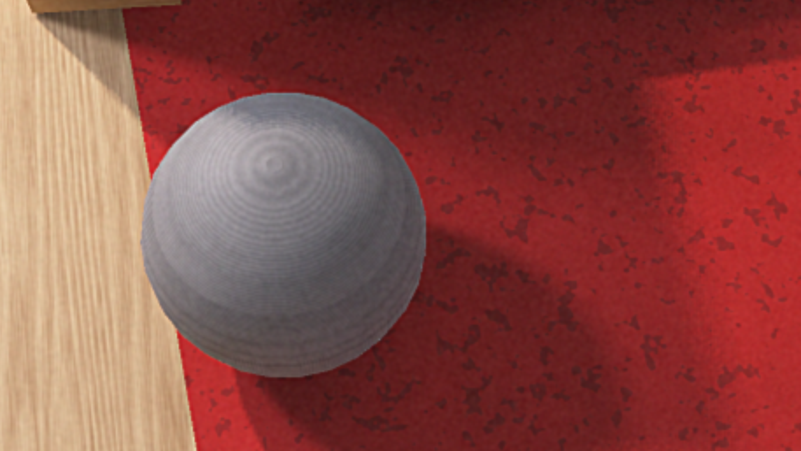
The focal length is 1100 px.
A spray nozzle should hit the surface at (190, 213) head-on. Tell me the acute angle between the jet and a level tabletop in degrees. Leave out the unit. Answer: 53
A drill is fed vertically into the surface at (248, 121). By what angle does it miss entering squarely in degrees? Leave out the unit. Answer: 25
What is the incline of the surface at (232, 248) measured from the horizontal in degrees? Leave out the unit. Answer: 36
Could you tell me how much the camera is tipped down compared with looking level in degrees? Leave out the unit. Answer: 63
